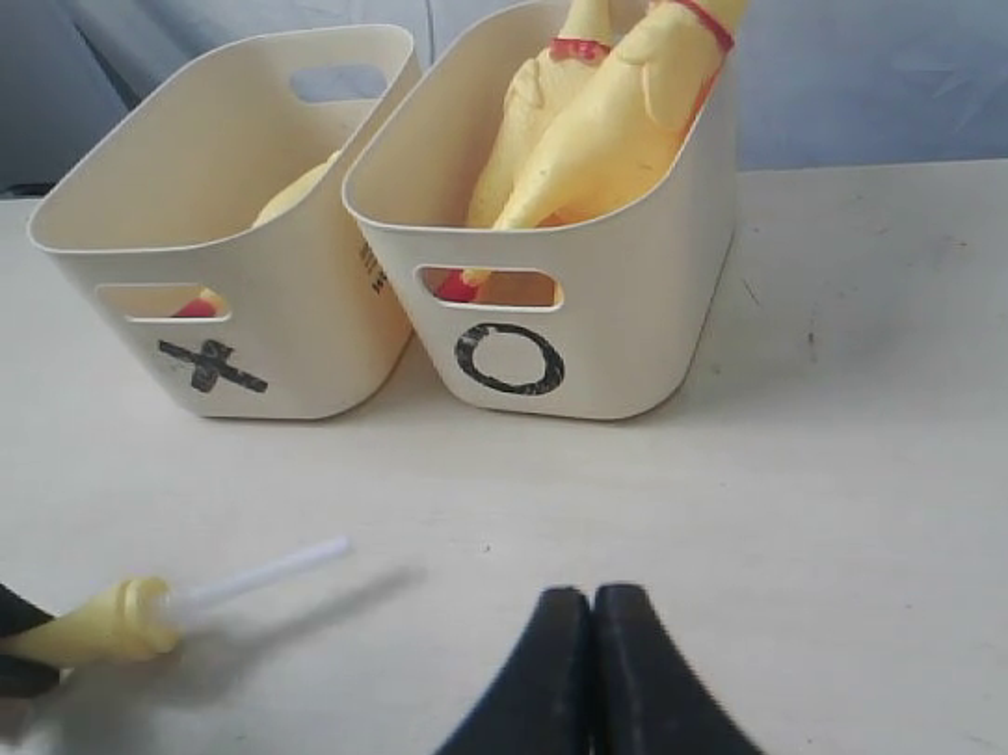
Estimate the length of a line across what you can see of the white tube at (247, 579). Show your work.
Physical size ≈ 9.9 cm
Endpoints: (165, 616), (345, 536)
Size in pixels = sqrt((345 - 165)^2 + (616 - 536)^2) = 197 px
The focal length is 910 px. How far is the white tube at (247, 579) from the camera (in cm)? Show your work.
Depth = focal length * physical size / size in pixels = 910 * 9.9 / 197 = 45.7 cm
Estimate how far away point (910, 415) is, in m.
0.49
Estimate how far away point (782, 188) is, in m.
0.65
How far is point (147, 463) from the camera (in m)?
0.58
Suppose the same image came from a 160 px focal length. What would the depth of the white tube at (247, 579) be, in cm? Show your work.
Depth = focal length * physical size / size in pixels = 160 * 9.9 / 197 = 8.0 cm
